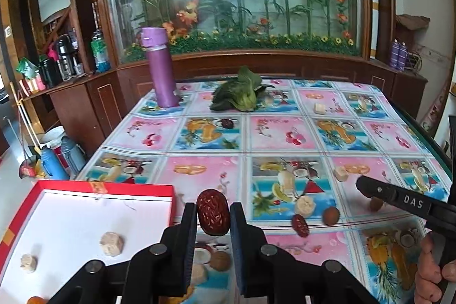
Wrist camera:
Does a 7.3 cm opening suffice to grasp the purple bottle located at (161, 67) across its width? Write 1 for yes and 0 for no. 1
Compare the depth of the purple bottle located at (161, 67) and the wrinkled red date located at (212, 217). Which is farther? The purple bottle
How far is the bok choy located at (241, 93) from me, looking through this camera? About 45.7 cm
In three-dimensional space, how far apart are the bok choy located at (241, 93) and the wrinkled red date located at (212, 217)? About 39.0 cm
